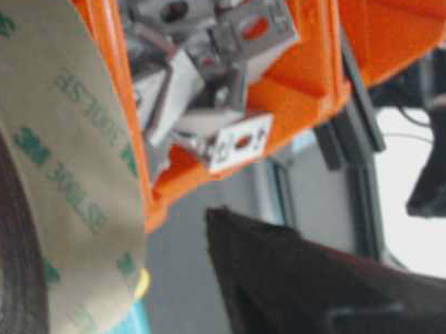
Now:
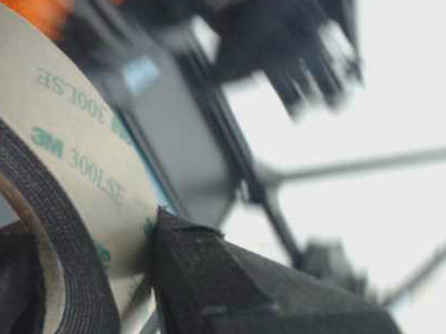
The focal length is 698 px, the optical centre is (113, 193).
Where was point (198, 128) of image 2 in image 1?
[341, 201]
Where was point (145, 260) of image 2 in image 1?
moved
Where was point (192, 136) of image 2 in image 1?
[332, 207]
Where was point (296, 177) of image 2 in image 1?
hidden
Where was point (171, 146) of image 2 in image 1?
[310, 212]
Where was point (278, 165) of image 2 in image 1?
[406, 260]
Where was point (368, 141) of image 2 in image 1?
out of view
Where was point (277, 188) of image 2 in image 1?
hidden
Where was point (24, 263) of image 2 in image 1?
on the gripper
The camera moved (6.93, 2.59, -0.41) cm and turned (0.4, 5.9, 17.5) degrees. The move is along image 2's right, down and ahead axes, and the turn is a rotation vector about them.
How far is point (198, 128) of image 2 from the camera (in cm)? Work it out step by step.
In image 1: (341, 201)
Lens distortion: small
Without the rotation = (341, 201) rotated by (-0.4, -5.9, -17.5) degrees = (258, 149)
Shift in x = 258 - 198 = 60 px
Pixels from centre = 258 - 113 = 145 px
Depth = (focal length * move right - pixels from centre * move ahead) / shift = (698 * 6.93 - 145 * (-0.41)) / 60 = (4837.14 - (-59.45)) / 60 = 4896.59 / 60 = 81.6 cm
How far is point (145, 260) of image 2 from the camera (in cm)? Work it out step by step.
In image 1: it moved, so can't triangulate
Depth ≈ 14.0 cm
